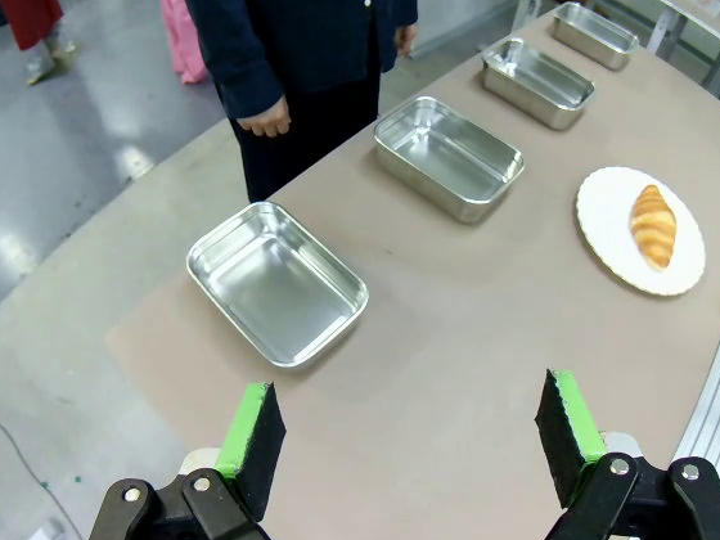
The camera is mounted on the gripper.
Seen from the camera, which is farther off, the surface at column 134, row 224 or the surface at column 165, row 439?
Answer: surface at column 134, row 224
I'm trying to tell which is farther from the camera, the surface at column 543, row 511 or the surface at column 557, row 391.
Answer: surface at column 543, row 511
What's the length of the vector from the surface at column 134, row 224 to the surface at column 98, row 284? Use centimetres. Just the number.
Answer: 28
Range to the surface at column 198, row 75? Use centimetres. Just the number.
Answer: 207
